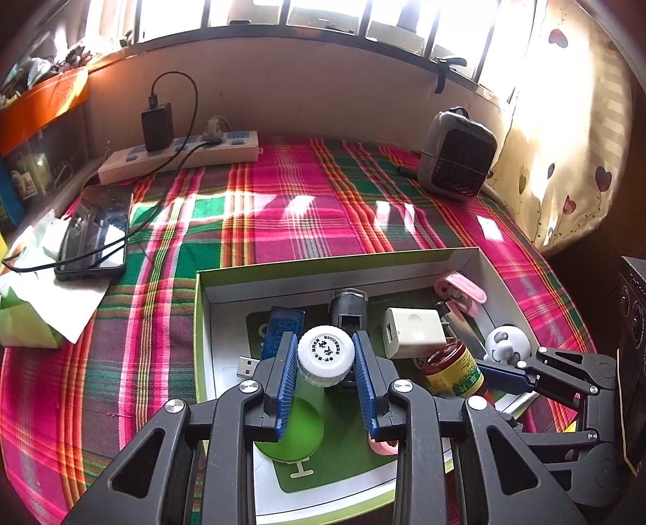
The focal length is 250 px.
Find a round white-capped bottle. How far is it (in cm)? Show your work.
Pixel: (326, 354)
Endpoints: (324, 325), (328, 387)
Size in the image = sqrt((328 - 324)^2 + (387 - 325)^2) = 62 px
Physical size ≈ 2.9 cm
Depth = focal length * physical size / size in the image = 250 * 2.9 / 62 = 11.7 cm
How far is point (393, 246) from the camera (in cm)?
24.4
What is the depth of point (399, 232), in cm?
26.2
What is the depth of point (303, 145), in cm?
38.6
